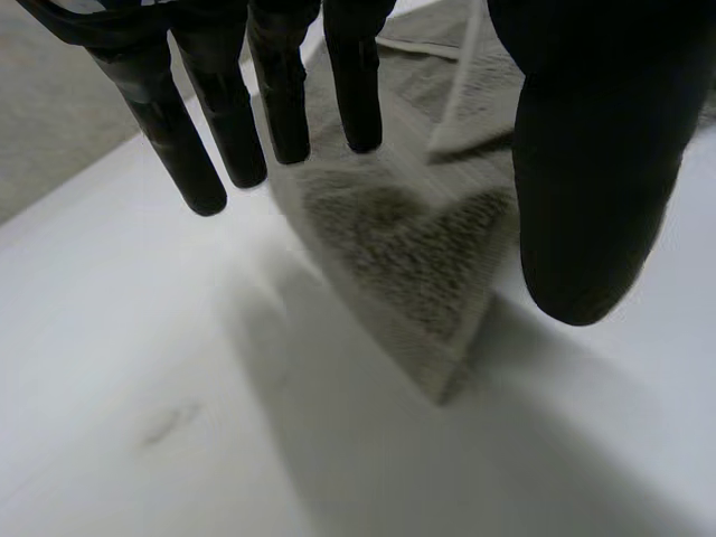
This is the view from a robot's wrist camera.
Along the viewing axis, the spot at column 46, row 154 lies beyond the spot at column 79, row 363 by 35 centimetres.
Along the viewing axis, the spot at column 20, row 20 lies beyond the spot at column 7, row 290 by 15 centimetres.
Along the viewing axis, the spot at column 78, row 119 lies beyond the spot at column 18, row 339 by 31 centimetres.
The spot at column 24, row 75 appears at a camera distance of 54 centimetres.
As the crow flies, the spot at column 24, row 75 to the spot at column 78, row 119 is 7 centimetres.
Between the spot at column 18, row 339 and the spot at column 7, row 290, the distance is 12 centimetres.
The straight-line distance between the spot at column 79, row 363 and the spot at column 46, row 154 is 49 centimetres.
